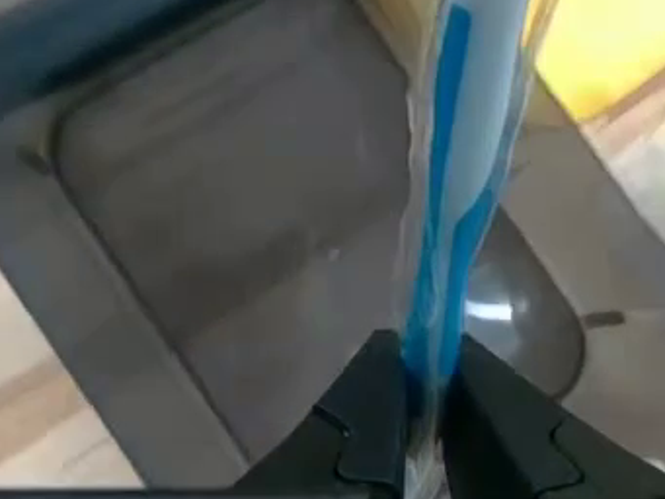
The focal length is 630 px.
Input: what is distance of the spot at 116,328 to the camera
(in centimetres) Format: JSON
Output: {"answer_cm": 20.0}
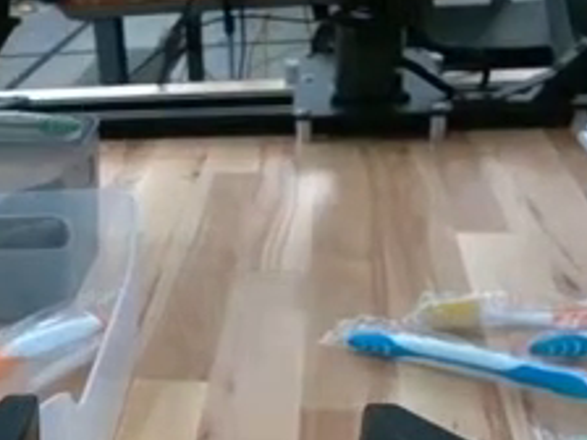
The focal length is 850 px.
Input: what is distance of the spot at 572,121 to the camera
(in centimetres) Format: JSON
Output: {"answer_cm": 74.7}
